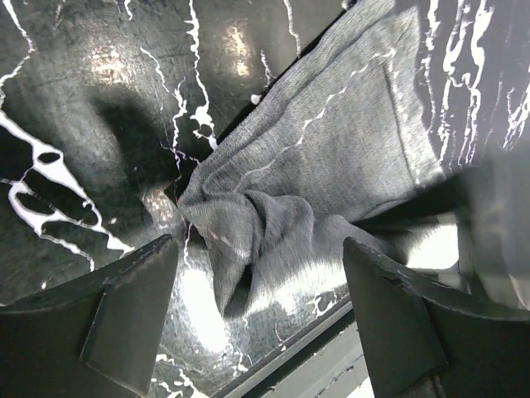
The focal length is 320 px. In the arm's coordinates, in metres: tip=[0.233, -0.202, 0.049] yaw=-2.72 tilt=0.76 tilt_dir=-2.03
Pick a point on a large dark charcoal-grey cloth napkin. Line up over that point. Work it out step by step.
Large dark charcoal-grey cloth napkin: at (334, 148)
Going straight down, the gripper lands at: (248, 233)
Gap right in the picture ≈ 0.087 m
Gap up in the picture ≈ 0.025 m
Picture right, in the arm's axes = (cos(yaw), sin(yaw)) = (cos(-2.72), sin(-2.72)) = (-0.912, -0.409)
Picture up, in the arm's axes = (-sin(yaw), cos(yaw)) = (0.409, -0.912)
Move = gap right · picture right + gap up · picture up = 0.087 · (-0.912, -0.409) + 0.025 · (0.409, -0.912) = (-0.069, -0.058) m
Target = tip + move = (0.233, -0.202) + (-0.069, -0.058) = (0.164, -0.260) m
Distance to move = √((-0.069)² + (-0.058)²) = 0.090 m
Lined up to begin with (within 0.02 m)? 0.090 ≥ 0.02, so no
